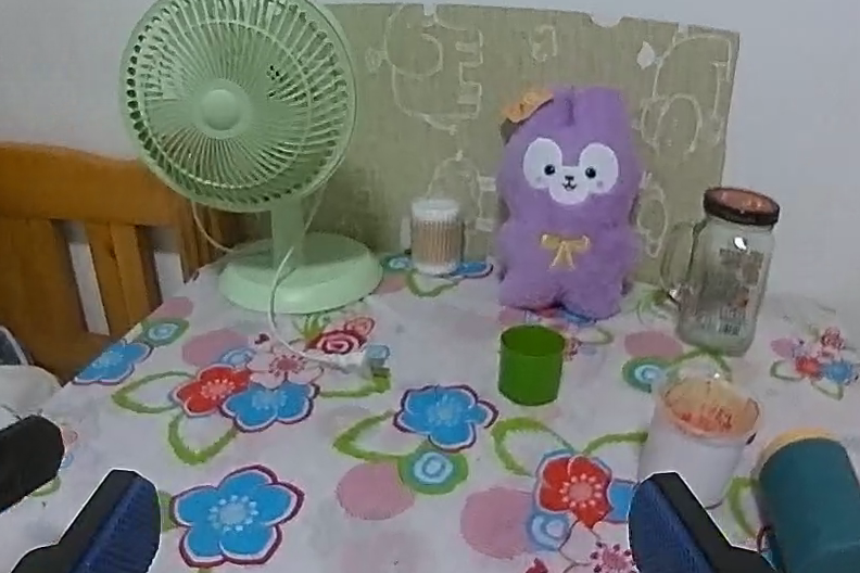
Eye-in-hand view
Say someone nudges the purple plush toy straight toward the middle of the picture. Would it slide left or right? left
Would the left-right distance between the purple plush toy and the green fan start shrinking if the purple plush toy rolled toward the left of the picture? yes
